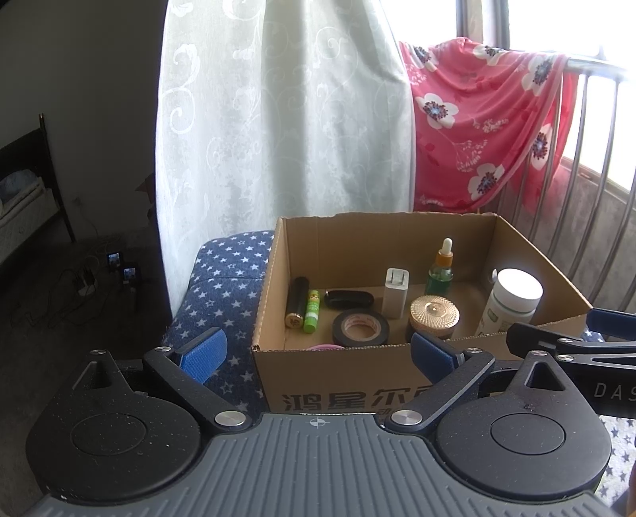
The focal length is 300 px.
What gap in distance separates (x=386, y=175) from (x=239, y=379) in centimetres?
103.1

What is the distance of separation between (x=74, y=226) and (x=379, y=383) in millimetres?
2307

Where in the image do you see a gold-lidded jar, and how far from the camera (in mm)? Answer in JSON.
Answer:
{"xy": [434, 314], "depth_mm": 303}

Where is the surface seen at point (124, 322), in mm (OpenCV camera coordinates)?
(-803, 248, 1020)

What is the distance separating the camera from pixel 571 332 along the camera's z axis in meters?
0.194

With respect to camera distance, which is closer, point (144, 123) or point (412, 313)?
point (412, 313)

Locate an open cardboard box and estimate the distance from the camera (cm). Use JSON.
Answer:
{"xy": [342, 373], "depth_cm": 19.9}

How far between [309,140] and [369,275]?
648 mm

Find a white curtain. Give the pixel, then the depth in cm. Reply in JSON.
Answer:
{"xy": [278, 119], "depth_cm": 83.7}

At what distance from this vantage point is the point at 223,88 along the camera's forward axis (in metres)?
0.457

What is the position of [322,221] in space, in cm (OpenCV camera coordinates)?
(0.4, -5.1, 37.1)

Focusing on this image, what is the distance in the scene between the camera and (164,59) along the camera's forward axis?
303 mm

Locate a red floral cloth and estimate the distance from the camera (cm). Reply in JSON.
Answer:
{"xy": [485, 119], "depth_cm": 107.6}

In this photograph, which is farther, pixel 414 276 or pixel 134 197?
pixel 134 197

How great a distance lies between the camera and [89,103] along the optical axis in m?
1.213

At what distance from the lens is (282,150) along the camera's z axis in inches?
35.39

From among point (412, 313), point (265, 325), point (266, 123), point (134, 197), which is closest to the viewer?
point (265, 325)

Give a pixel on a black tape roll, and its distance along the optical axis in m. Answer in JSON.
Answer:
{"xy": [360, 327], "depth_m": 0.346}

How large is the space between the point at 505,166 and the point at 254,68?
1105 millimetres

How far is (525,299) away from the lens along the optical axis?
22.2cm

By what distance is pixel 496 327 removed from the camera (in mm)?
249

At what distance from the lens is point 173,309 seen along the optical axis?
39.7 cm

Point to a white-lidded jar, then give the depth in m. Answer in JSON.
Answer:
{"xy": [512, 298], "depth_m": 0.228}
